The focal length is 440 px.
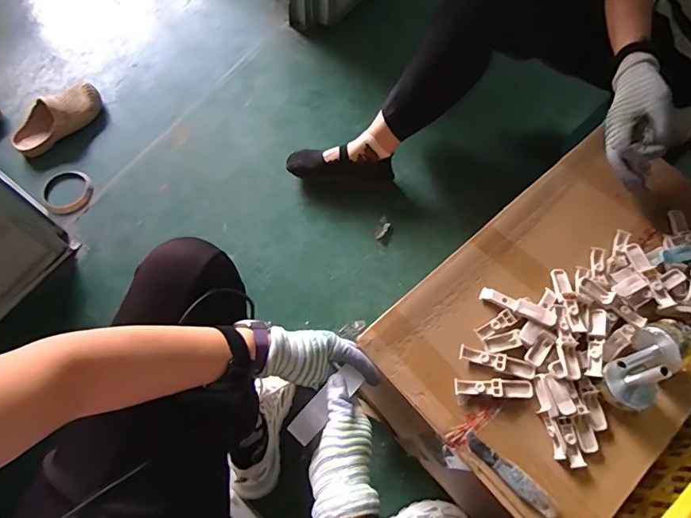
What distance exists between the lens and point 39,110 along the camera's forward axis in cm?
109.2

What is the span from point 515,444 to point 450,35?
30.19 inches

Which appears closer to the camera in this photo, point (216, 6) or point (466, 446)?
point (466, 446)

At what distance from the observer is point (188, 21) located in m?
1.308

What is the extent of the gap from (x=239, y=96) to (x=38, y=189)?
54.9 centimetres

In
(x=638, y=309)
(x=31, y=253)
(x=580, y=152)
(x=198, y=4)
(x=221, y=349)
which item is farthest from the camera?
(x=198, y=4)

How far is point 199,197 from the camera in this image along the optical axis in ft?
3.484

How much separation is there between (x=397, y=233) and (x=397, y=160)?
19.3 cm

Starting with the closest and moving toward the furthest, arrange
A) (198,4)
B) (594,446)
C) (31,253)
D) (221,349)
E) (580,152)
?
(221,349) < (594,446) < (580,152) < (31,253) < (198,4)

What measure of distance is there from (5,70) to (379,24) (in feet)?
3.607

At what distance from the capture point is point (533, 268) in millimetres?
644

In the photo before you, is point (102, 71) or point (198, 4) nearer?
point (102, 71)

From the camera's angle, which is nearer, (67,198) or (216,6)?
(67,198)

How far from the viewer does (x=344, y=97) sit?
1.183 metres

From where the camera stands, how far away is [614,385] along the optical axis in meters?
0.553

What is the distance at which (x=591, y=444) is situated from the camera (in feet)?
1.775

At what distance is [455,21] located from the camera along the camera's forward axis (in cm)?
87.8

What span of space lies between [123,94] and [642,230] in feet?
4.114

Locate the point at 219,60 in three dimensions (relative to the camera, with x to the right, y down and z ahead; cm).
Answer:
(-35.4, -55.8, 124.8)

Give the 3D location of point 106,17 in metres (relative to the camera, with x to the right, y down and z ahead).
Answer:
(-0.706, -0.718, 1.321)

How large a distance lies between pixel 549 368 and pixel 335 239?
572mm

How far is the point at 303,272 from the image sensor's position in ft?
3.239

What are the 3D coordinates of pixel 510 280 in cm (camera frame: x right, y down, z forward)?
(23.8, 3.0, 63.4)
